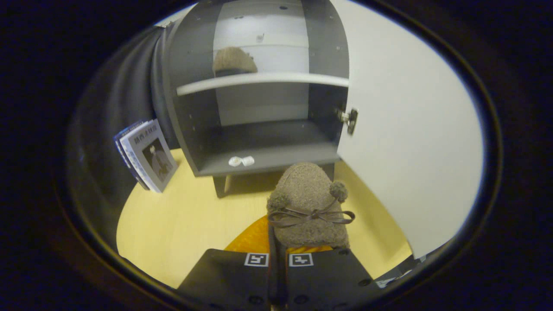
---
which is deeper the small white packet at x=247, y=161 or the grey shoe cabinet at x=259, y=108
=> the grey shoe cabinet
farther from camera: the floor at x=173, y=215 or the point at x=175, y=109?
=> the floor at x=173, y=215
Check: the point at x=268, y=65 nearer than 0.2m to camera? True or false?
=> false
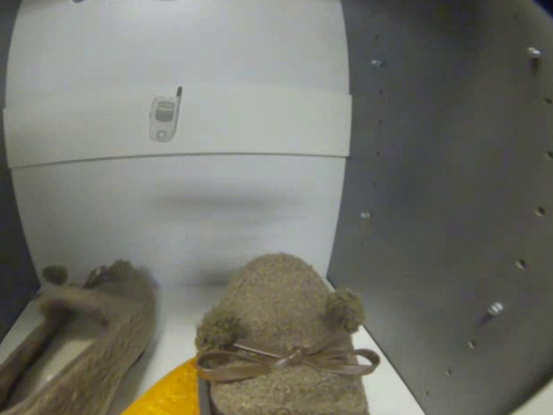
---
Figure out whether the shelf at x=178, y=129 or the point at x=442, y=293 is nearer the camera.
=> the point at x=442, y=293
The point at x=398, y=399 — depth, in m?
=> 0.151m
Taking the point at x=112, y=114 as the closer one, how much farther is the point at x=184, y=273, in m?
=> 0.069m
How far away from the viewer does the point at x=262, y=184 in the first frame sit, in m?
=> 0.413m
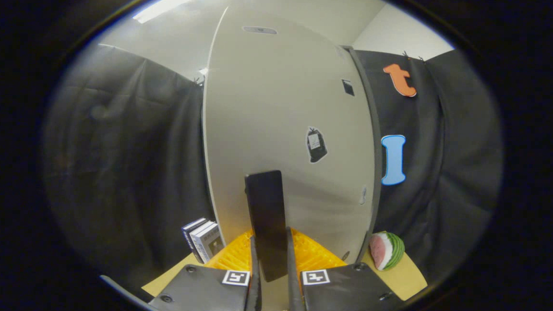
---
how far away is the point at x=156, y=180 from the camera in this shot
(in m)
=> 0.622m
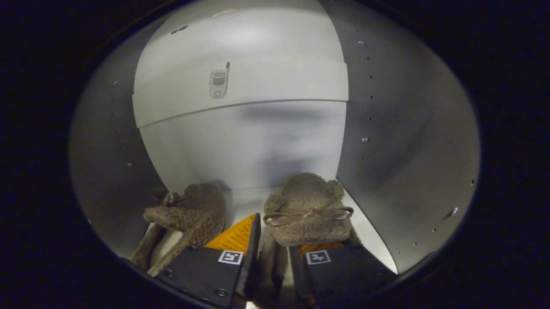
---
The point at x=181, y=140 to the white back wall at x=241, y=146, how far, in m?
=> 0.097m
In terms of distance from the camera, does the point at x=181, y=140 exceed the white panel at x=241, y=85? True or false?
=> true
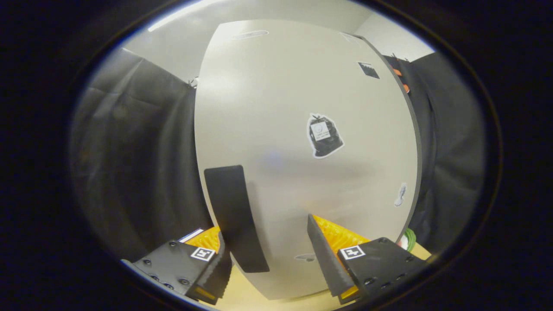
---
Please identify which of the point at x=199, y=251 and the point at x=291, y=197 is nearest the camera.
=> the point at x=199, y=251
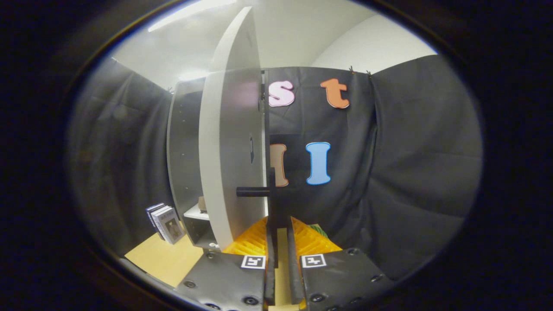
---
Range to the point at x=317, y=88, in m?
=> 0.826m
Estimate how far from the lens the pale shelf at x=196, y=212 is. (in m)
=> 0.467m
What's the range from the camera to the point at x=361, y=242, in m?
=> 0.819m
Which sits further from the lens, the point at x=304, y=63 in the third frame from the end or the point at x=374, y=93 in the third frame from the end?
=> the point at x=304, y=63 in the third frame from the end
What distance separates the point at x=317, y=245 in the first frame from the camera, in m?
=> 0.089m
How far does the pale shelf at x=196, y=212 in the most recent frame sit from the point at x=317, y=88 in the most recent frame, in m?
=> 1.072m
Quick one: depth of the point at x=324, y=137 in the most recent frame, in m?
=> 0.860m
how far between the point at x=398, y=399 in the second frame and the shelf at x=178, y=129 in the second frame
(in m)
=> 0.309m
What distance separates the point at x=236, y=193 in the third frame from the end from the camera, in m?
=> 0.226m
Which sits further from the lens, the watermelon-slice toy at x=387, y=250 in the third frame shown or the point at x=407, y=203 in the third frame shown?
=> the point at x=407, y=203 in the third frame shown
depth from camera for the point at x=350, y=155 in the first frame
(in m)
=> 0.275m
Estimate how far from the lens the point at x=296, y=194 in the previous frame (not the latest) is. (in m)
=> 0.141m
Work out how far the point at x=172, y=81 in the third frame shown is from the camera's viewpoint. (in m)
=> 0.724m
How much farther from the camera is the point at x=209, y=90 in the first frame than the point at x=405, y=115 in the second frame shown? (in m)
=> 0.127m
